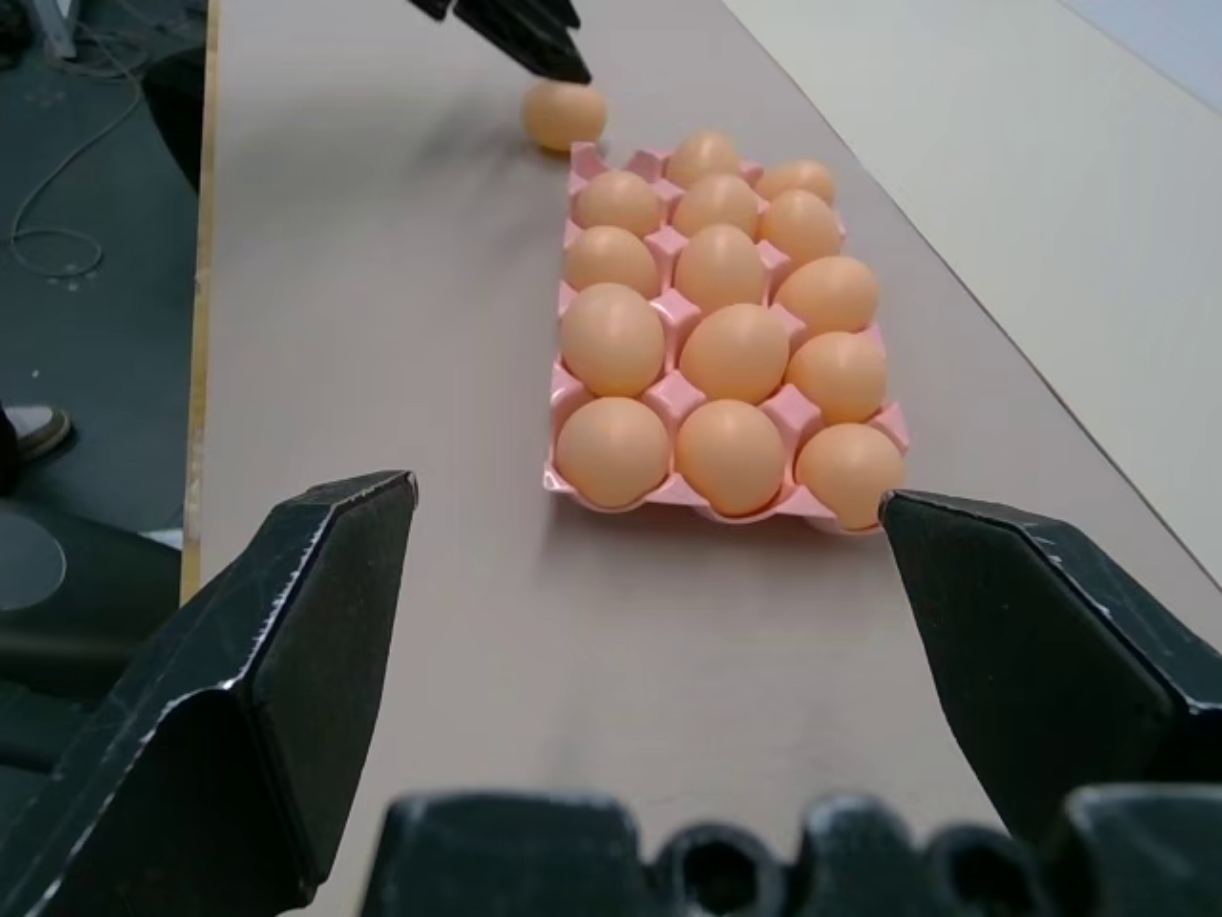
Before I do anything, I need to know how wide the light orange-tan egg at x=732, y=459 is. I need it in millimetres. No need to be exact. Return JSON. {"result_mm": 41}
